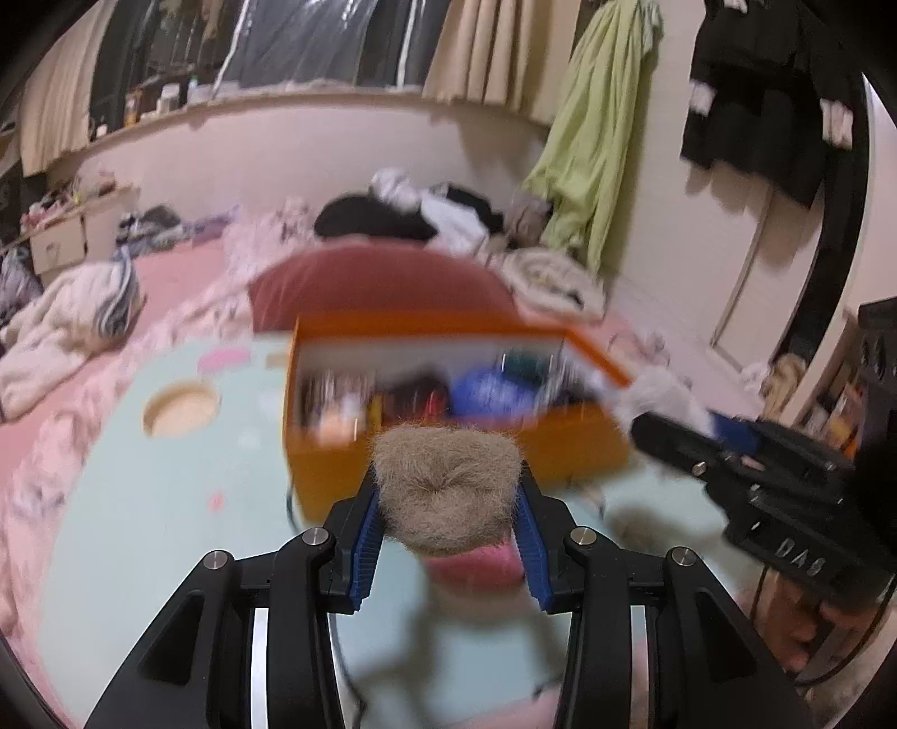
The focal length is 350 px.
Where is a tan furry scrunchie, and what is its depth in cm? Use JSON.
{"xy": [447, 481], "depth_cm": 10.4}
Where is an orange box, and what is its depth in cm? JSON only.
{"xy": [577, 441], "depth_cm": 20.1}
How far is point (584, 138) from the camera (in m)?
0.825
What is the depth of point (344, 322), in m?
0.244
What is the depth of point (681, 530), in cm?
19.8
